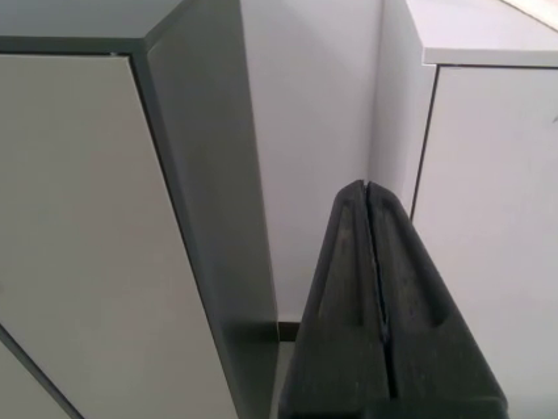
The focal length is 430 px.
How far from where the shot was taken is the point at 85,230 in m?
0.346

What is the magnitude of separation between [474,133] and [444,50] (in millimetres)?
55

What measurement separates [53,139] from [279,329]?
0.636 metres

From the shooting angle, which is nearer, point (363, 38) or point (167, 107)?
point (167, 107)

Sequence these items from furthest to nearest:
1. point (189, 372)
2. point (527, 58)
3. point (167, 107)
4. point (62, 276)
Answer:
point (189, 372)
point (62, 276)
point (167, 107)
point (527, 58)

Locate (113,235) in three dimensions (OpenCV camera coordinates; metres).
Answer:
(-0.126, 0.020, 0.347)

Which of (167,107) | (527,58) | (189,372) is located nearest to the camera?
(527,58)

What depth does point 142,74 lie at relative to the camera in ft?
0.833

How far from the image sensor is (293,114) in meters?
0.529

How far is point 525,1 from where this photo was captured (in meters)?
0.246

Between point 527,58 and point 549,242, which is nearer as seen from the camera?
point 527,58

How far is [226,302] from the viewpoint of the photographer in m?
0.444

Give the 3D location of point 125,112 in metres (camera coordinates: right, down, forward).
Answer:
(-0.091, -0.058, 0.271)

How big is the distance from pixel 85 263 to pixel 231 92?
0.203 metres

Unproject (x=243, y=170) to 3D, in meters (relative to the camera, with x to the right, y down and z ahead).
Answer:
(-0.039, -0.044, 0.496)

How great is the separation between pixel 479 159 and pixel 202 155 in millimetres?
208

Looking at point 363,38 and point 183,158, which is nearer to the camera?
point 183,158

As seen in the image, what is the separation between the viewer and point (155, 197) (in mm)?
316

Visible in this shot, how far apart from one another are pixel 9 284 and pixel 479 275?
0.401 m

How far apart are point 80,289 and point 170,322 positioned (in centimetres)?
8.3

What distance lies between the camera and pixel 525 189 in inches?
10.38

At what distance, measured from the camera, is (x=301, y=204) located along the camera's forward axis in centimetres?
62.8

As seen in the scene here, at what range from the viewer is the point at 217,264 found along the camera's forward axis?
0.407 m
